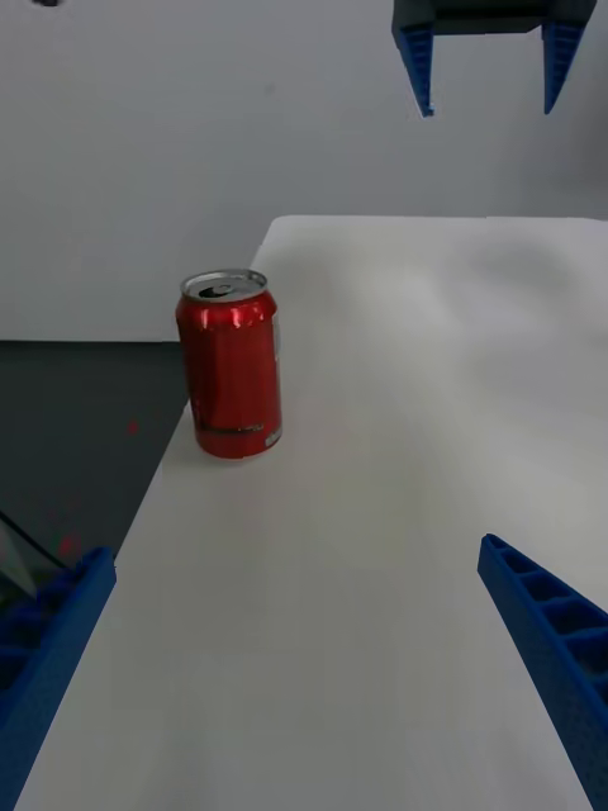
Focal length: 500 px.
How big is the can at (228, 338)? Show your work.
Actual size ≈ 13.1 cm
Endpoints: (223, 270), (237, 458)
Size in the image = √((237 − 223)² + (458 − 270)²) = 189 px
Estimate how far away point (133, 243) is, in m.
1.96
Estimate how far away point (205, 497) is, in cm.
33.3
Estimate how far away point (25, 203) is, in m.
1.88
